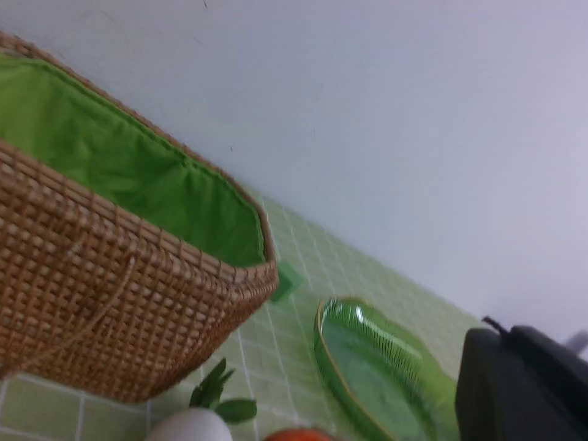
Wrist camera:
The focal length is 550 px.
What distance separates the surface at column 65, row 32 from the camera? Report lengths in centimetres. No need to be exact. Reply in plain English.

That's 67 centimeters.

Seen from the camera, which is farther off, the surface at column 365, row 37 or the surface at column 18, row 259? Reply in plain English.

It would be the surface at column 365, row 37.

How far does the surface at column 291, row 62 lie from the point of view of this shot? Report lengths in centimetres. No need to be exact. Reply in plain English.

About 73 centimeters.

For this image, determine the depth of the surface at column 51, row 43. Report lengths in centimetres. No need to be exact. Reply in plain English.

67 centimeters from the camera.

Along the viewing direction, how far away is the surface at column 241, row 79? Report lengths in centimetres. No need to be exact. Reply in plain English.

About 73 centimeters from the camera.

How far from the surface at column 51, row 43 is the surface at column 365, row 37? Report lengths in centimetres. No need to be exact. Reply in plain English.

I get 39 centimeters.

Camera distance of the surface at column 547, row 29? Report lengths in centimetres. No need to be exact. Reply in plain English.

The surface at column 547, row 29 sits about 76 centimeters away.

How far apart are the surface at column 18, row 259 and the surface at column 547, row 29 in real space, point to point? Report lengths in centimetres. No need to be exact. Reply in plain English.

It's about 73 centimeters.

